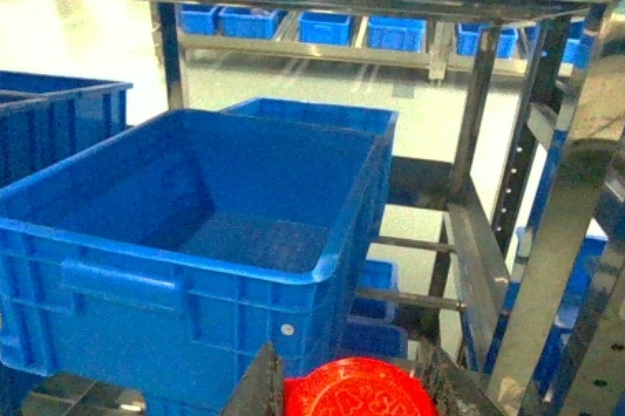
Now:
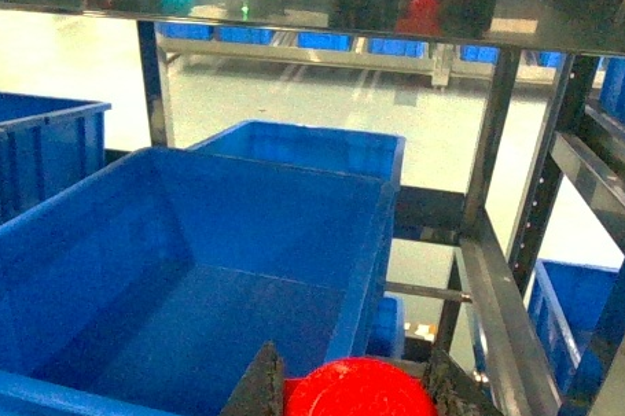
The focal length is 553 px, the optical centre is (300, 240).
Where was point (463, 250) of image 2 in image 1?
[451, 215]
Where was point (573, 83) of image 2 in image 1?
[544, 61]
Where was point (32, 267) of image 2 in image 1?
[91, 193]
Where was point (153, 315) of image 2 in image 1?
[182, 247]
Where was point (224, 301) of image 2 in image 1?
[241, 239]
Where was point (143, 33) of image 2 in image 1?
[165, 17]
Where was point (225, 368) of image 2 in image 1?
hidden
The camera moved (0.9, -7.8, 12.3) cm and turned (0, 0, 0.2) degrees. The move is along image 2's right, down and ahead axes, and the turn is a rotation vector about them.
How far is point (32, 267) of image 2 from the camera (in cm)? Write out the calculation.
Same point in image 1: (91, 193)
Lens distortion: small
Corrected for the turn = (91, 193) rotated by (0, 0, -0.2) degrees = (91, 194)
Parallax in y = 194 - 267 = -73 px
Pixels from centre = 194 - 240 = -46 px
Depth = (focal length * move down - pixels from centre * move ahead) / parallax = (553 * (-7.8) - (-46) * 12.3) / (-73) = (-4313.4 - (-565.8)) / (-73) = -3747.6 / (-73) = 51.3 cm
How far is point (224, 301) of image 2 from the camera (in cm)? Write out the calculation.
Same point in image 1: (241, 239)
Lens distortion: small
Corrected for the turn = (241, 239) rotated by (0, 0, -0.2) degrees = (241, 239)
Parallax in y = 239 - 301 = -62 px
Pixels from centre = 239 - 240 = -1 px
Depth = (focal length * move down - pixels from centre * move ahead) / parallax = (553 * (-7.8) - (-1) * 12.3) / (-62) = (-4313.4 - (-12.3)) / (-62) = -4301.1 / (-62) = 69.4 cm
